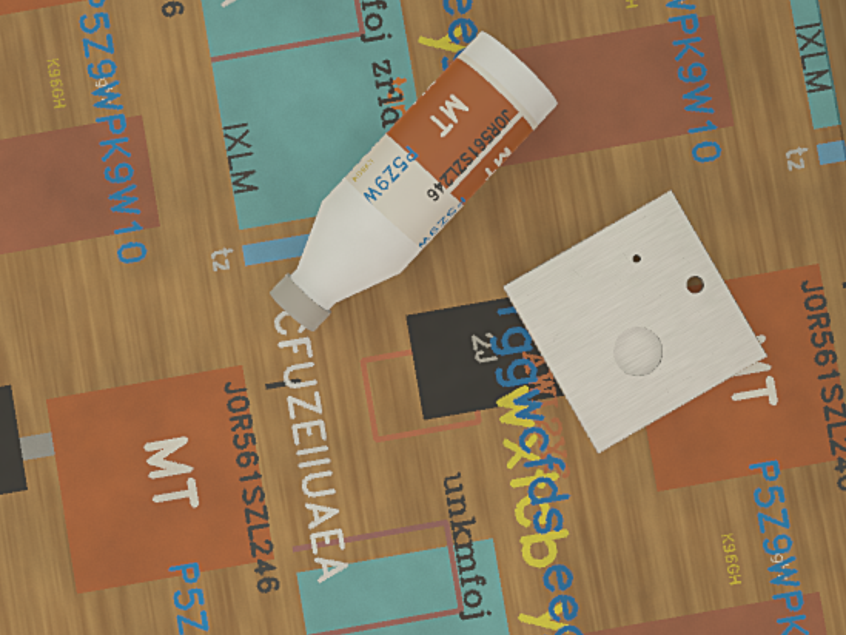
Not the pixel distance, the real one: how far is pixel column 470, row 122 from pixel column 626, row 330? Around 0.140 m.
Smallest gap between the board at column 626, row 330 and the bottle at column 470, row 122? Around 0.045 m.
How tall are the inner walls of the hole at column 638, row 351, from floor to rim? Around 0.006 m.
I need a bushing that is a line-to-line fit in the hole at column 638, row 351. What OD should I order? Around 0.026 m.
